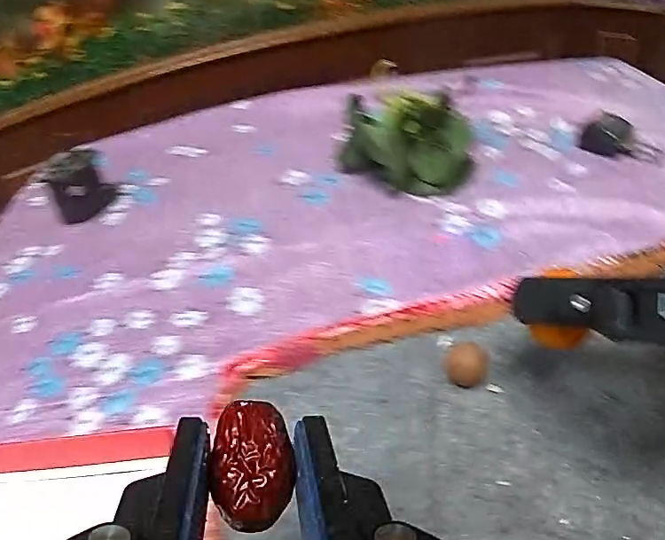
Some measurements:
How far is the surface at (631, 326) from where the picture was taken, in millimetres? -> 141 mm
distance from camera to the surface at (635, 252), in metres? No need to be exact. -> 0.33 m
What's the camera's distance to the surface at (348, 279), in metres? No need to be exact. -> 0.37 m
